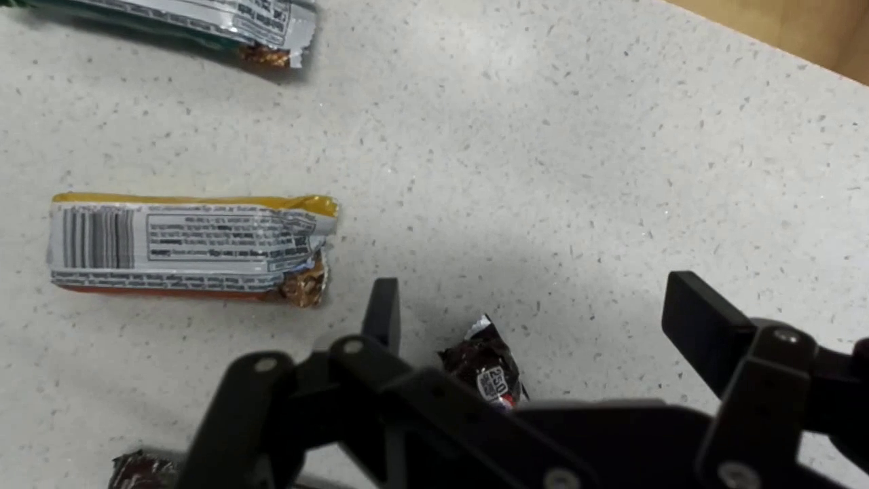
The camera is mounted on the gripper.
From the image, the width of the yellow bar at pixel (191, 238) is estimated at 0.037 m.
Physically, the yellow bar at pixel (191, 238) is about 0.108 m in length.
